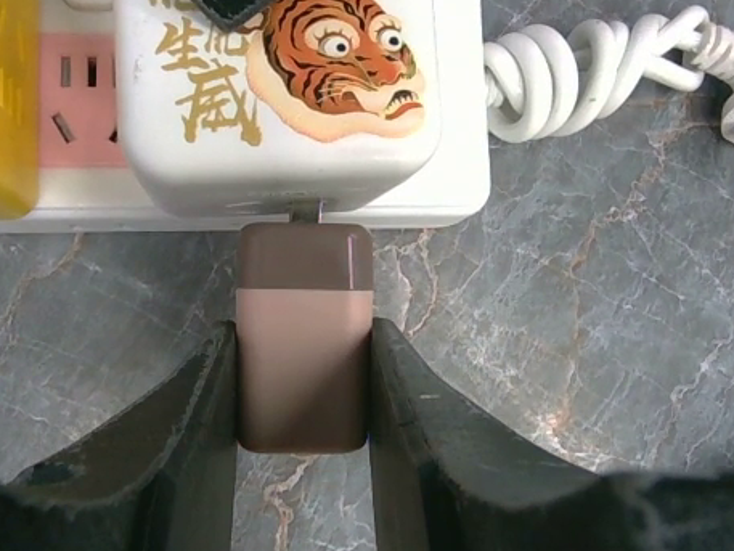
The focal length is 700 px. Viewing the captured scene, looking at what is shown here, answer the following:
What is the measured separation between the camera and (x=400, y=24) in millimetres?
119

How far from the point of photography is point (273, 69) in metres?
0.113

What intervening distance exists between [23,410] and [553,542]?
17.8 cm

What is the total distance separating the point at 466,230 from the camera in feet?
0.705

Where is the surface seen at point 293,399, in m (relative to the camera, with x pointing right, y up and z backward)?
(-0.014, -0.023, -0.132)

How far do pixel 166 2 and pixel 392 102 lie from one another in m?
0.041

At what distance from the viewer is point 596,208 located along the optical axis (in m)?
0.225

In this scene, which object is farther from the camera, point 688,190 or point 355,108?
point 688,190

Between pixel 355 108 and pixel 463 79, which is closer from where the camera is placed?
pixel 355 108

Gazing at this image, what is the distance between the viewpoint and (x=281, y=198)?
0.434 feet

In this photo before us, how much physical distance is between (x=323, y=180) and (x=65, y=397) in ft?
0.367

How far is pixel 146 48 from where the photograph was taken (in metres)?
0.110

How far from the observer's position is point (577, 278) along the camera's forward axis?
22.2 centimetres

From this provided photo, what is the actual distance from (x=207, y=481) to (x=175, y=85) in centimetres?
6.3

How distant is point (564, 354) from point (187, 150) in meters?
0.148

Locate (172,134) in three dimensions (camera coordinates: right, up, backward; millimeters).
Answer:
(-32, 23, -110)

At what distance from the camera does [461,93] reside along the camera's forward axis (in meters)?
0.184

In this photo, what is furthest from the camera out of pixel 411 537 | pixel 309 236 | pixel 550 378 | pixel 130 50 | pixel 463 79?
pixel 550 378

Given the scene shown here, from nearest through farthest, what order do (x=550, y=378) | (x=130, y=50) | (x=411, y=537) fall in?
(x=411, y=537) → (x=130, y=50) → (x=550, y=378)

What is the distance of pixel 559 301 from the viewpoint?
0.220m

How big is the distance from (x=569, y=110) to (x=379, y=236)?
0.064 m

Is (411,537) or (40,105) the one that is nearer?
(411,537)

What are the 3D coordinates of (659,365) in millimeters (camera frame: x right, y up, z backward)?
(91, -28, -226)
